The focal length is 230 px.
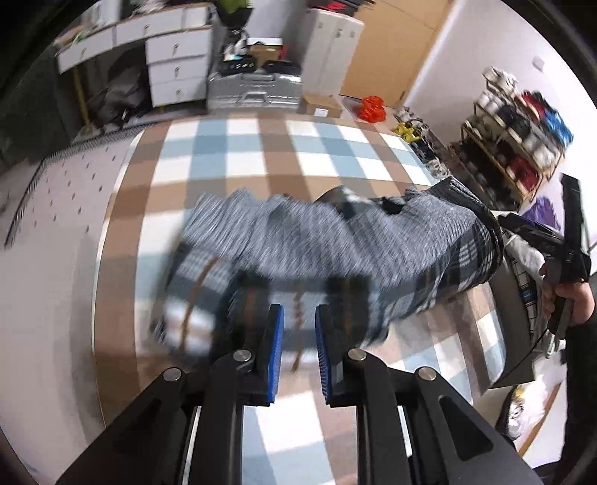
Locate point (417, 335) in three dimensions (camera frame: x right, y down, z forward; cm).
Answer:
(16.3, 11.0, 27.3)

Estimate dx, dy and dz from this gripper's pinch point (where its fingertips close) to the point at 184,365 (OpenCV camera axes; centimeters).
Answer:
(-11.2, 7.4, 5.8)

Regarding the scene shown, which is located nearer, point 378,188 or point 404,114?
point 378,188

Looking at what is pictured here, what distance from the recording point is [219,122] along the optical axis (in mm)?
392

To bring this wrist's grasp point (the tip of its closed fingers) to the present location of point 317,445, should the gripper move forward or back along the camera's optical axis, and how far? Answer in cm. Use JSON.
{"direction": "forward", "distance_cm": 4.9}

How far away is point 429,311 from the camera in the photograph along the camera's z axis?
0.975 ft

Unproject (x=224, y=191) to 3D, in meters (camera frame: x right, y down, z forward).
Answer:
(-0.106, -0.091, 0.308)

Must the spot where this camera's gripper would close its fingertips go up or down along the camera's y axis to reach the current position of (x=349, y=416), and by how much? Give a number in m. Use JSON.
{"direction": "down", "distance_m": 0.141}

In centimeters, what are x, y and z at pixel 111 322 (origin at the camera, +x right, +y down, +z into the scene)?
(-20.7, 7.5, 18.4)

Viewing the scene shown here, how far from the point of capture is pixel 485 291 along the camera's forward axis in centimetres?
35.2

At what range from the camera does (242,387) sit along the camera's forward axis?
62 mm

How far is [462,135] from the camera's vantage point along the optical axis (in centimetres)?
113.4

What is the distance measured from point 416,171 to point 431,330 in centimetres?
36.3

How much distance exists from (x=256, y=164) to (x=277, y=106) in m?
0.880

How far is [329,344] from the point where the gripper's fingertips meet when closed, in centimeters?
5.0

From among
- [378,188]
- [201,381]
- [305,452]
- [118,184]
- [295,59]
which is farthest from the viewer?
[295,59]

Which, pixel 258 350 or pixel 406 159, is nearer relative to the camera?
pixel 258 350

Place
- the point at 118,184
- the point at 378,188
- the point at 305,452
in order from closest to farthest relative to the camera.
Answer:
the point at 305,452, the point at 118,184, the point at 378,188

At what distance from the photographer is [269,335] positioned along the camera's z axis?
3.37 inches

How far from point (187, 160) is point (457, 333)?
1.704 ft

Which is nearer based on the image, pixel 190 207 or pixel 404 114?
pixel 190 207

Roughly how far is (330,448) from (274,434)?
0.213ft

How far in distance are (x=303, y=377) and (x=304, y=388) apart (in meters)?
0.013

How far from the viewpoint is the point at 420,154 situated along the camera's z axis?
1.275 m

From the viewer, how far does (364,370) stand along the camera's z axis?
0.065m

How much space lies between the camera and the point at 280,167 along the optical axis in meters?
0.357

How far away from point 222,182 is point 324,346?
11.75 inches
